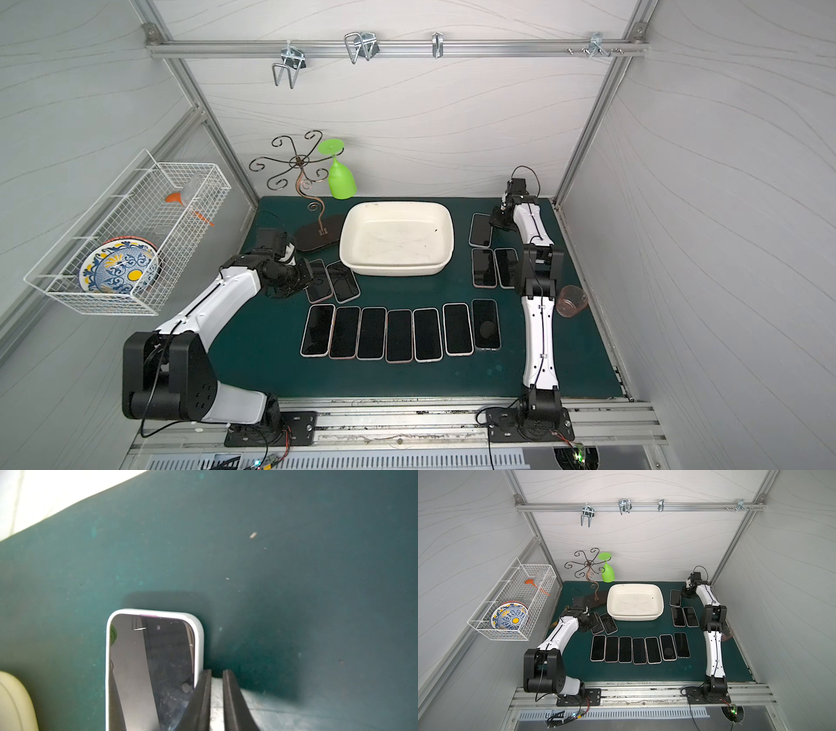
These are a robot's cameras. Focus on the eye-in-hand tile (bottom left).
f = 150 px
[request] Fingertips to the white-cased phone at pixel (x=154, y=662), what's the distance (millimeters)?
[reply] 44
